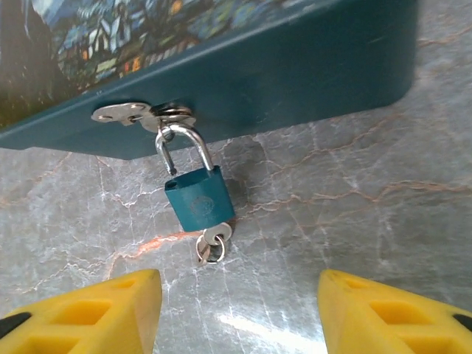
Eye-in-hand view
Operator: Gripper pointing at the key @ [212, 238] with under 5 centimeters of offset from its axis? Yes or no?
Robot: yes
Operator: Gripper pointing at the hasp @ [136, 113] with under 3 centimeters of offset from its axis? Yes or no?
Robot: no
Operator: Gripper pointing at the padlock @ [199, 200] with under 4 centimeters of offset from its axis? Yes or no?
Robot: yes
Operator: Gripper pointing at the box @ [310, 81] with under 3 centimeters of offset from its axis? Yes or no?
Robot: no
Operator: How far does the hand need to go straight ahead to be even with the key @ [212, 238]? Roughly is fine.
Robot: 4 centimeters
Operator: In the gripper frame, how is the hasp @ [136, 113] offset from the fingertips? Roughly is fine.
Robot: left by 3 centimeters / up by 5 centimeters / forward by 2 centimeters
